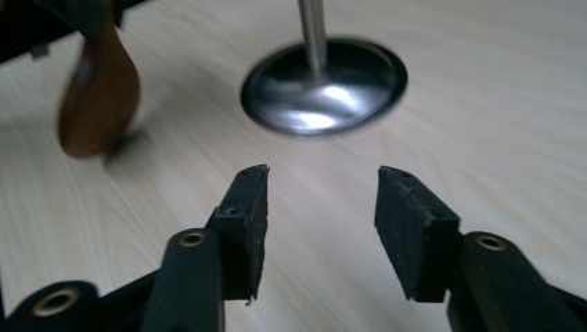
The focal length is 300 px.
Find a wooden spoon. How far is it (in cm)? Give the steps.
Location: (100, 100)
Opposite edges: (75, 72), (138, 95)
Size in pixels = sqrt((138 - 75)^2 + (95 - 72)^2) = 67 px
True size: about 4.1 cm
Distance = focal length * true size / size in pixels = 300 * 4.1 / 67 = 18.4 cm
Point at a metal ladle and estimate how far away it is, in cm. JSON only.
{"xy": [314, 93], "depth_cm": 25.5}
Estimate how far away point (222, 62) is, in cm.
32.3
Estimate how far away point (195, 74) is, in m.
0.316
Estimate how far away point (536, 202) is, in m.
0.168
